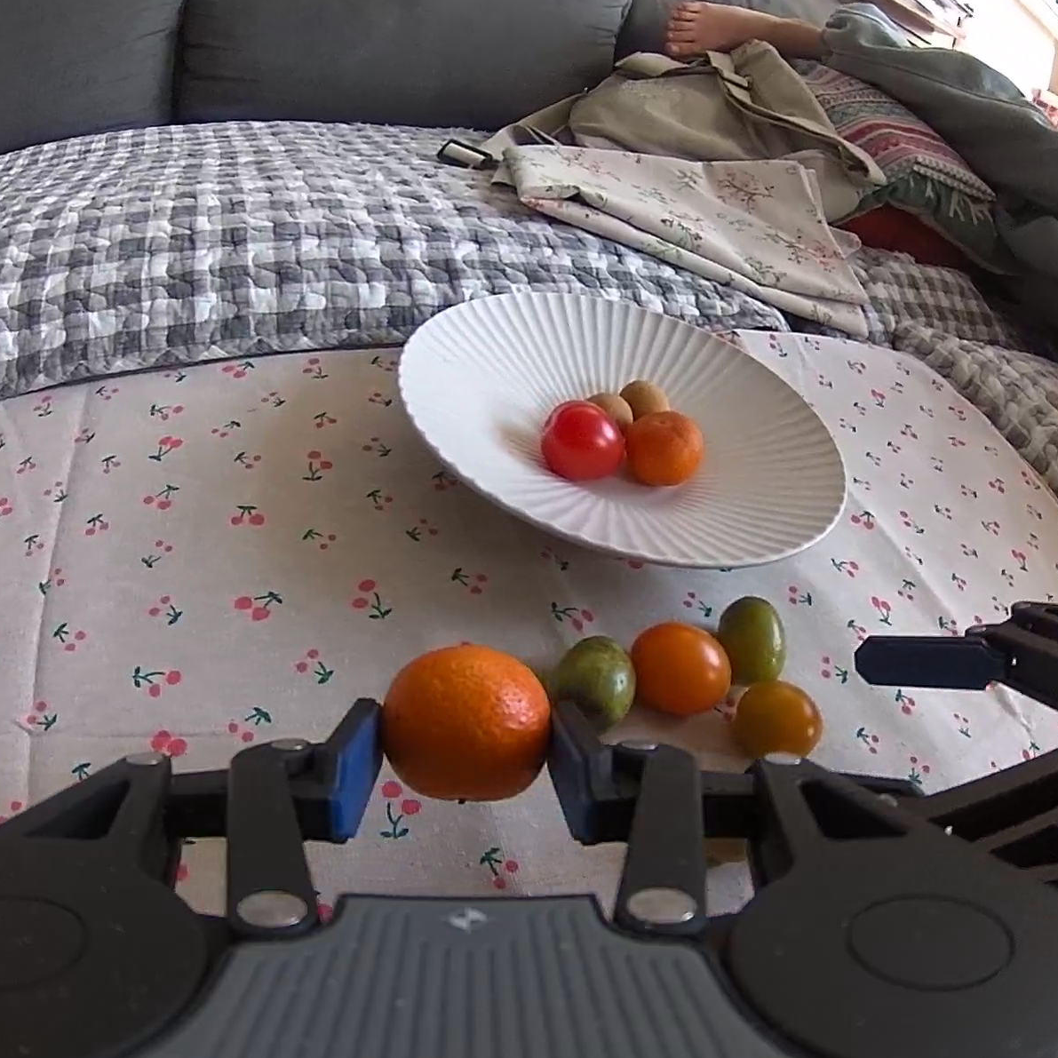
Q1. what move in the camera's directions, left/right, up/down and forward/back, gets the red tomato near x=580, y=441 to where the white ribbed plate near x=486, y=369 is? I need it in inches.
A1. left 1.5, up 1.7 and forward 1.6

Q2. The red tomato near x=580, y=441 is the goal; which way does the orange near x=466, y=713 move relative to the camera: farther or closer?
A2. farther

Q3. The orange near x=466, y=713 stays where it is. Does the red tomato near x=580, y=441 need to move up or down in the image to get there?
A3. down

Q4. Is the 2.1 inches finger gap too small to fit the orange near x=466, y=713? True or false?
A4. false

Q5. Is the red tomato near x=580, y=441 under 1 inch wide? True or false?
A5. false

